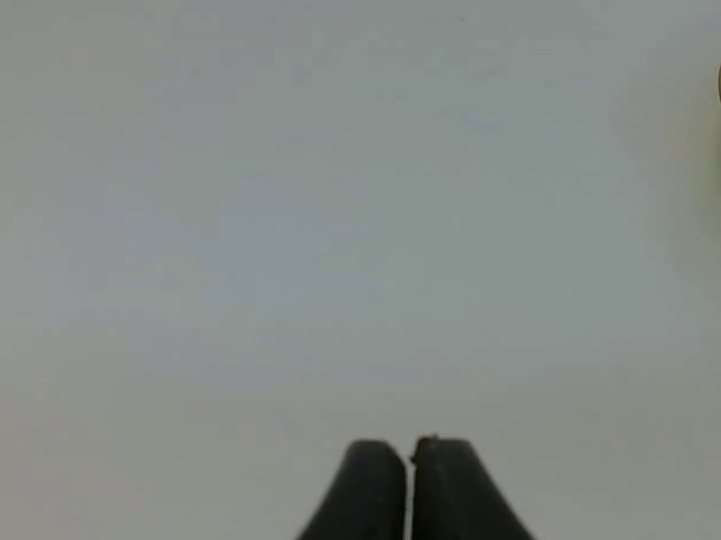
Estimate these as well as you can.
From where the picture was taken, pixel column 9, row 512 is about 26.4 centimeters away.
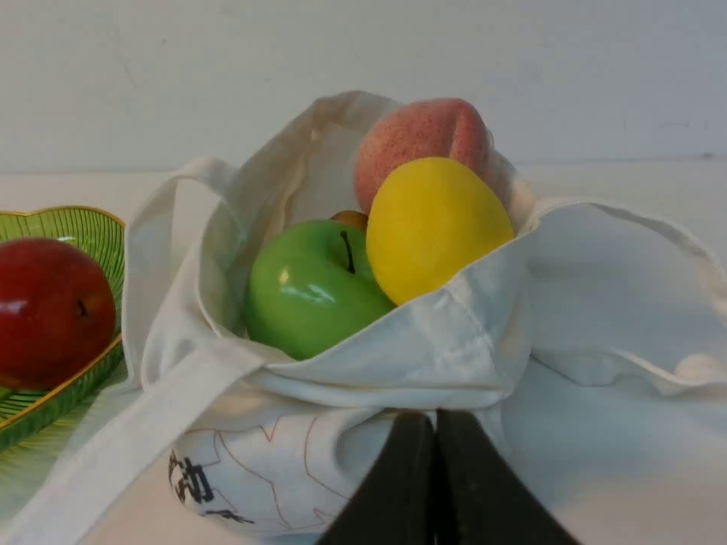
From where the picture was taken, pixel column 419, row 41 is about 51.9 centimeters away.
